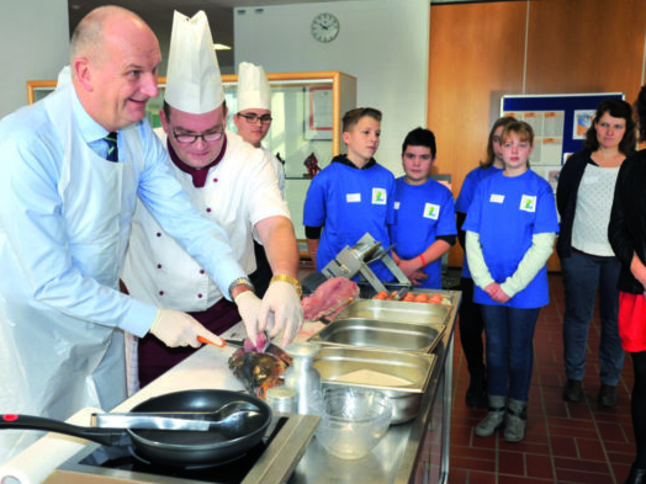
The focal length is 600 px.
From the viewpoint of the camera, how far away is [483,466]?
2.59 metres

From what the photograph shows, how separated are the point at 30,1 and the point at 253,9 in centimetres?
265

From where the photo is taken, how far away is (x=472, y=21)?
20.4ft

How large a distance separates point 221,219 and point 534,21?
5.27 meters

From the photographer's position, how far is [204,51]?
1785mm

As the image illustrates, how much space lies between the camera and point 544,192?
2588 mm

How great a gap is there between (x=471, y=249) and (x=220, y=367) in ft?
5.12

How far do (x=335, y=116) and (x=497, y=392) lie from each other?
222cm

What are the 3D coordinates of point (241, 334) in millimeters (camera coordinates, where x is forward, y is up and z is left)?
(1721, -267, 237)

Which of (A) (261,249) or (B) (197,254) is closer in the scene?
(B) (197,254)

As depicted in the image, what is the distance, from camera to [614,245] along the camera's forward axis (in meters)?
2.27

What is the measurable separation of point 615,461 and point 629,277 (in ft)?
3.14

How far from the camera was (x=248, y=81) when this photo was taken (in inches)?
119

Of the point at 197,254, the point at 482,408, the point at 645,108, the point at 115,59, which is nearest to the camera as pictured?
the point at 115,59

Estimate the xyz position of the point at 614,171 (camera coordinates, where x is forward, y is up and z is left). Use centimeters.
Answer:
(312, 36, -149)

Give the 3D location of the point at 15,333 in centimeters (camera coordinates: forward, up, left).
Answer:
(141, -22, 74)

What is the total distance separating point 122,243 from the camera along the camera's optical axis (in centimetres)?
160

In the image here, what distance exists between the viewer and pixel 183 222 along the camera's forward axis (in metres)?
1.66

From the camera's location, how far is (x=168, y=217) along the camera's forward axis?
167 cm

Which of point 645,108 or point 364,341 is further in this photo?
point 645,108

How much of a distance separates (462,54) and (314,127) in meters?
2.53

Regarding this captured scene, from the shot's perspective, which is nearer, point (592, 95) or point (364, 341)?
point (364, 341)

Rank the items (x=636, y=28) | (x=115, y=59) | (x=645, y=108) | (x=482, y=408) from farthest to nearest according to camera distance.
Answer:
(x=636, y=28)
(x=482, y=408)
(x=645, y=108)
(x=115, y=59)
